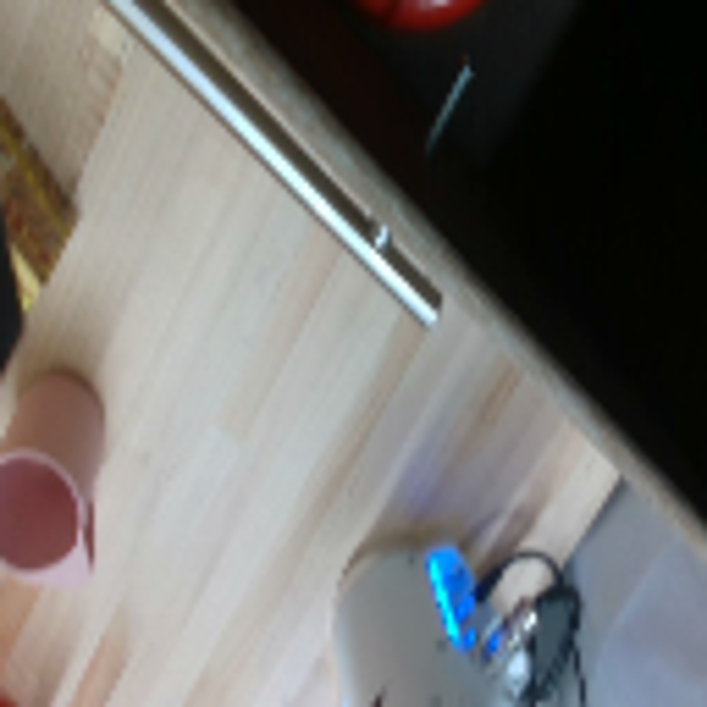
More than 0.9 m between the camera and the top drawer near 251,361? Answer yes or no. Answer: no
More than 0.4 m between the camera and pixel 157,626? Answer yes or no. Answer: yes
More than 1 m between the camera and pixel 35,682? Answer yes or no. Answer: no
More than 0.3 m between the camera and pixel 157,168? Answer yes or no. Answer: yes
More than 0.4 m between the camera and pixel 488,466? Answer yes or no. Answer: yes
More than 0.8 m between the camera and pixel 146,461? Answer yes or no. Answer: no
